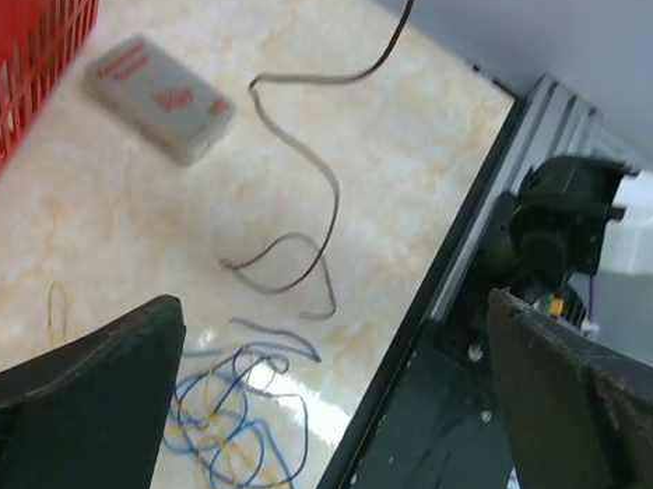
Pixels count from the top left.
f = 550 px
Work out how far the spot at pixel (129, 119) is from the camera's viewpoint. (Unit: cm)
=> Roughly 44.6 centimetres.
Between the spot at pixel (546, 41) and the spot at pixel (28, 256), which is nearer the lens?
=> The spot at pixel (28, 256) is nearer.
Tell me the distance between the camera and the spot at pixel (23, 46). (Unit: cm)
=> Roughly 33.8 centimetres.
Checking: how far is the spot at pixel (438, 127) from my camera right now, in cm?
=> 57.9 centimetres.
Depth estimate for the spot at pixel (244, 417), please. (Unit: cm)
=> About 39.0 centimetres.
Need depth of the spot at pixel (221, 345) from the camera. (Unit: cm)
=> Its depth is about 40.6 centimetres.
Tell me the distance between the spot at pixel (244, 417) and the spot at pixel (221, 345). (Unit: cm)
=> Around 5.4 centimetres.
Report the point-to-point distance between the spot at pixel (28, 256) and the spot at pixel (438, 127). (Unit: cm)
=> Approximately 40.5 centimetres.
